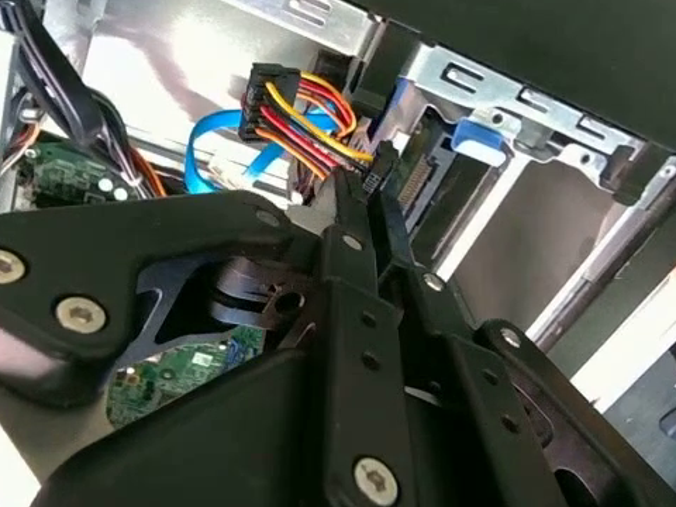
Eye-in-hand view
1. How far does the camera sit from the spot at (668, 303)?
Approx. 45.5 cm.
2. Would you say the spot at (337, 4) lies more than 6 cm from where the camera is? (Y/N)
Y.
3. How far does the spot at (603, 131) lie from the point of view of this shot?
Approx. 17.0 cm.
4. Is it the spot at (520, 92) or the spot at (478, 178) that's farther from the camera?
The spot at (478, 178).
